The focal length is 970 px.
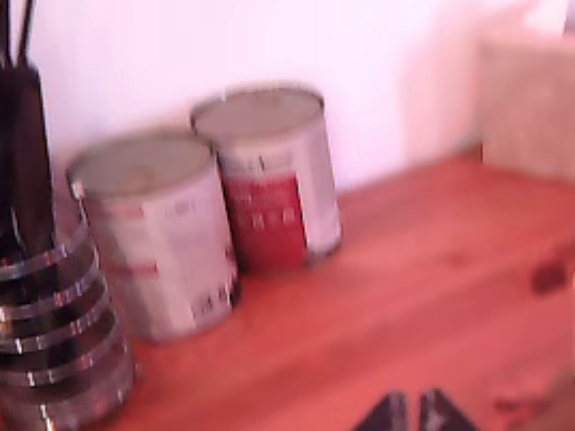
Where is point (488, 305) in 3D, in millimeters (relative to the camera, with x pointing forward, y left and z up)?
(659, -138, -62)

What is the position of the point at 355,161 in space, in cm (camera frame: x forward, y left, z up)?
(83.6, -5.8, 4.6)

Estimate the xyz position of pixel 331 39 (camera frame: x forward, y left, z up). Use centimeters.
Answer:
(77.7, -3.5, 14.1)

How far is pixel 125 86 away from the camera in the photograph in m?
0.72

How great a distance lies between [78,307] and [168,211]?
0.286ft

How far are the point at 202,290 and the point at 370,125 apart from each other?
9.38 inches

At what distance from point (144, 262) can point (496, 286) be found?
24.3 centimetres

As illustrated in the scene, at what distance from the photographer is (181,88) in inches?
29.07

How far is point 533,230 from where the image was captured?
0.74 metres

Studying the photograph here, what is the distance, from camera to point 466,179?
2.703 ft

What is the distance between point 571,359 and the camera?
59.3cm

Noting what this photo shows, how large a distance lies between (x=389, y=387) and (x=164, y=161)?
0.22m

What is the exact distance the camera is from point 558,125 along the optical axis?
0.77 meters

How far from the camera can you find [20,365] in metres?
0.59

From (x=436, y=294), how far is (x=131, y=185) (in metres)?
0.22

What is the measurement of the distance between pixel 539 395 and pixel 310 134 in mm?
248

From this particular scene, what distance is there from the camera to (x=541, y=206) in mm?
764

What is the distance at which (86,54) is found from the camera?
0.70 meters
